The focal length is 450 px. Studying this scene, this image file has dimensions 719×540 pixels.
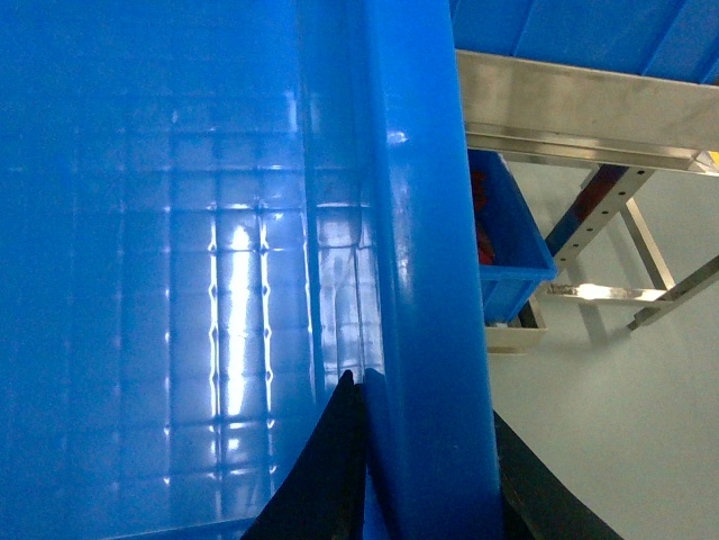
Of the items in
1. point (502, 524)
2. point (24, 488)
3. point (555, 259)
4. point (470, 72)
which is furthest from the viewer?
point (555, 259)

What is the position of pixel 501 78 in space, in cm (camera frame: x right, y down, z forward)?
(12.4, -18.8, 42.2)

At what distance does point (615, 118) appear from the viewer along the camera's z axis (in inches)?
18.20

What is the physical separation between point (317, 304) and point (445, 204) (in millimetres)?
171

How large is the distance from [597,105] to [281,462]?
441 millimetres

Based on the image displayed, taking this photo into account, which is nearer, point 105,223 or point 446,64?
point 446,64

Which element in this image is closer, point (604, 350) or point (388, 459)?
point (388, 459)

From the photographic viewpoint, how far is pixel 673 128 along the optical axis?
477mm

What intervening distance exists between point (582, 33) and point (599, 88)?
6.0 centimetres

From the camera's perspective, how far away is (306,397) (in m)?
0.219

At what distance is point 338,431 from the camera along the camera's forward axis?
0.075 metres

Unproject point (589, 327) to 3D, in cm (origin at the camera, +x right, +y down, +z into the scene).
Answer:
(60.3, 13.2, 123.6)

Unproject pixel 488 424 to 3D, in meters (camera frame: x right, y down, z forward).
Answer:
(0.017, 0.021, 0.065)

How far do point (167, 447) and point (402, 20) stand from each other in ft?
0.643

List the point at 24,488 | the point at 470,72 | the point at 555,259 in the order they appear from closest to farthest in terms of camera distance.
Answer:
1. the point at 24,488
2. the point at 470,72
3. the point at 555,259

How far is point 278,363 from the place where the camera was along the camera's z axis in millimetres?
222

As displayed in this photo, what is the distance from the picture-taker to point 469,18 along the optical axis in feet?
1.223

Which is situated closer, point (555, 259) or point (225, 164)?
point (225, 164)

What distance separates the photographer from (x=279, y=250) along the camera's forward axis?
23.1 cm

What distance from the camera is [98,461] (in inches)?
7.85

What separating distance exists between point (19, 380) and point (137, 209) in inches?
3.72

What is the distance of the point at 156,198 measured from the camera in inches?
8.51

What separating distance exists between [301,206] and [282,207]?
1.3cm
